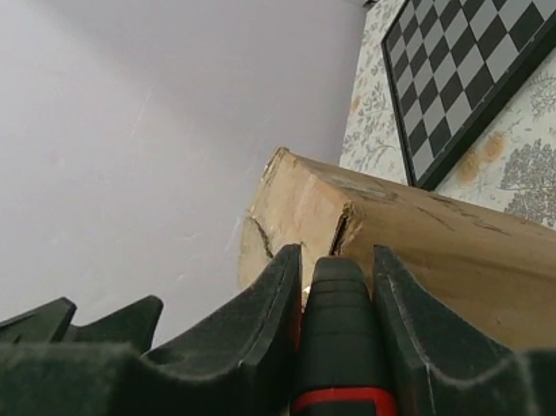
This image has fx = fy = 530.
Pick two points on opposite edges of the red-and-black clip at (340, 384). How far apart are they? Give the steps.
Physical size ~ 1.6 cm
Edge pixels: (295, 386), (391, 382)
Size in the image = sqrt((391 - 295)**2 + (386 - 382)**2) = 96 px
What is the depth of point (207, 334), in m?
0.086
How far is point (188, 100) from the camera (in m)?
0.860
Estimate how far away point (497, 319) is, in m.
0.258
